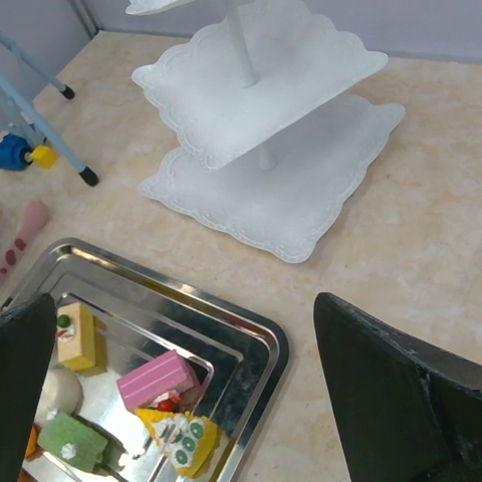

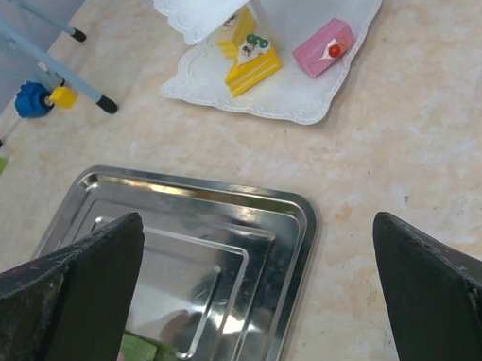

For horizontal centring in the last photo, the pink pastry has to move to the left.
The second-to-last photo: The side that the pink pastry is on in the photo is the left.
